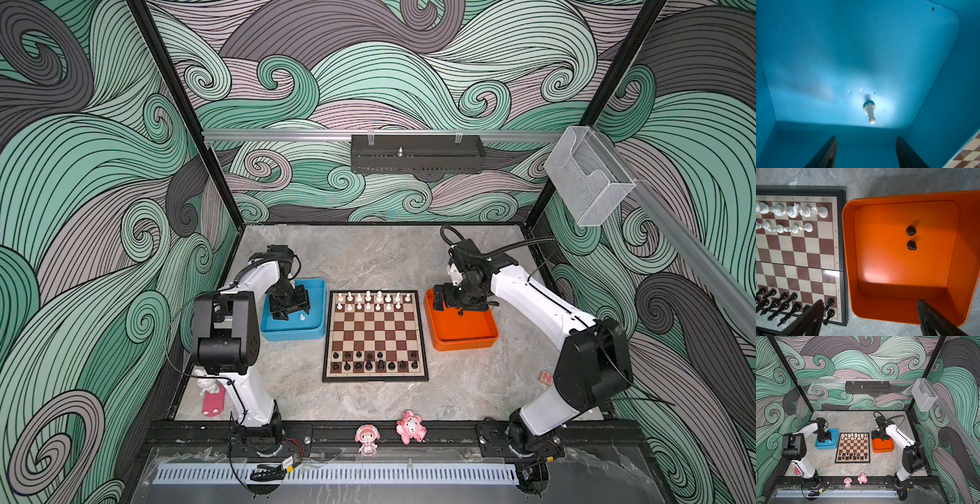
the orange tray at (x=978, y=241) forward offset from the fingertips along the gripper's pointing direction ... 0.051 meters
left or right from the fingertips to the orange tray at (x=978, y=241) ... right
